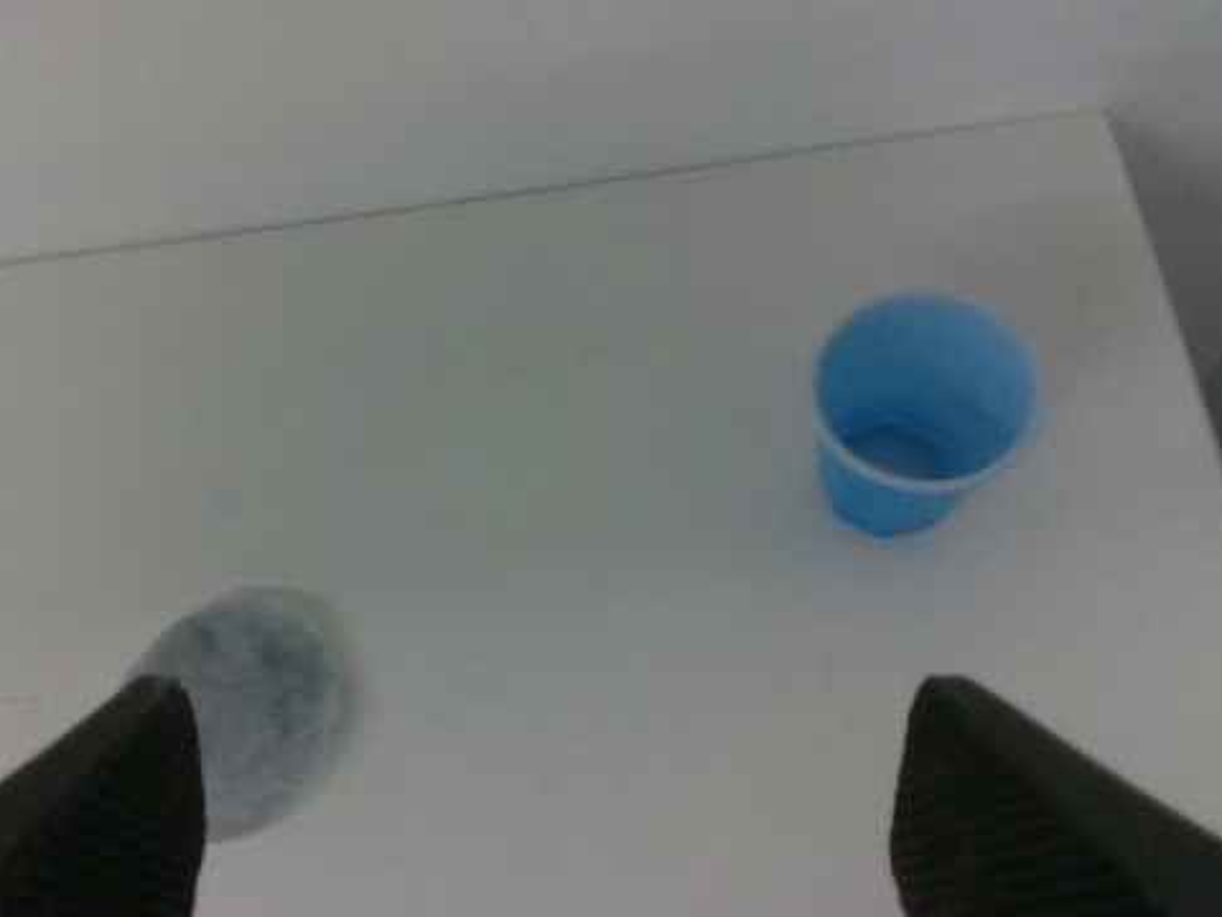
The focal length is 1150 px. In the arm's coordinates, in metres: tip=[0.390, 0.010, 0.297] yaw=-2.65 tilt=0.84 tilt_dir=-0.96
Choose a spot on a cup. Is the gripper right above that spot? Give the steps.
Cup: pixel (925, 370)
Going straight down, the gripper lands: below the image
Gap right in the image: about 0.115 m
Gap up in the image: about 0.188 m
Image right, in the arm's axes = (cos(yaw), sin(yaw)) = (cos(-2.65), sin(-2.65)) = (-0.882, -0.472)
Image up, in the arm's axes = (-sin(yaw), cos(yaw)) = (0.472, -0.882)
Move = gap right * image right + gap up * image up = 0.115 * (-0.882, -0.472) + 0.188 * (0.472, -0.882) = (-0.013, -0.220) m
New position = tip + move = (0.390, 0.010) + (-0.013, -0.220) = (0.377, -0.210) m
Distance to move = sqrt((-0.013)^2 + (-0.220)^2) = 0.220 m
Lined up (within 0.02 m)? 0.220 >= 0.02, so no
